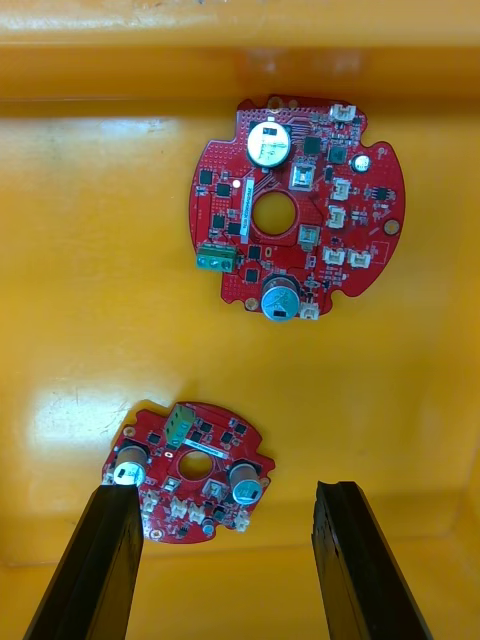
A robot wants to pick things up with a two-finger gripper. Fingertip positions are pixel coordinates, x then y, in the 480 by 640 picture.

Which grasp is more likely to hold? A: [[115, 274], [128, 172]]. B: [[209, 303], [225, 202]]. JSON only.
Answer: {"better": "B", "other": "misses"}

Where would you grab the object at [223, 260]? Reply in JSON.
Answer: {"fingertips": [[216, 289], [222, 220]]}

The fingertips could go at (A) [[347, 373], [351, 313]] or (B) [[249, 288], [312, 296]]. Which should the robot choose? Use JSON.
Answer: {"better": "B", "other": "misses"}

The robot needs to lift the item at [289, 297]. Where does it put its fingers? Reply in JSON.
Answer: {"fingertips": [[238, 299], [323, 293]]}

